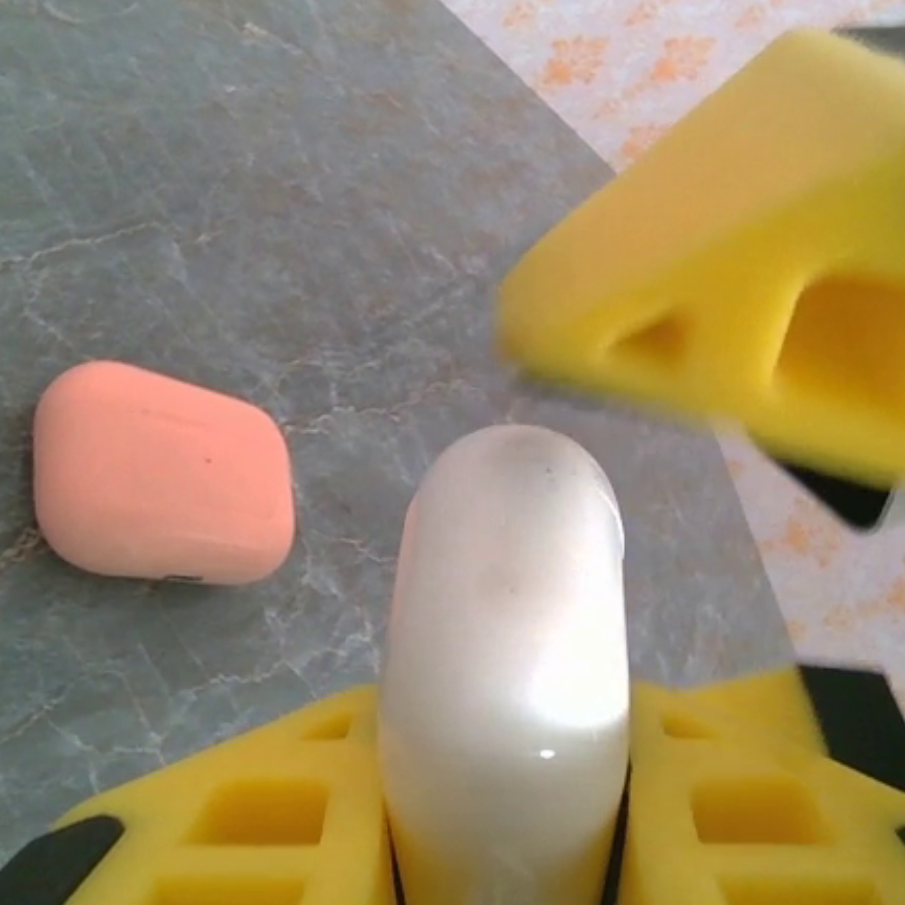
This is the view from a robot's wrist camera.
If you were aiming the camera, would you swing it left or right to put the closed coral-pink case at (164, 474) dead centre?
Left
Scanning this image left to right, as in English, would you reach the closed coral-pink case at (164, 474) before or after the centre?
Before
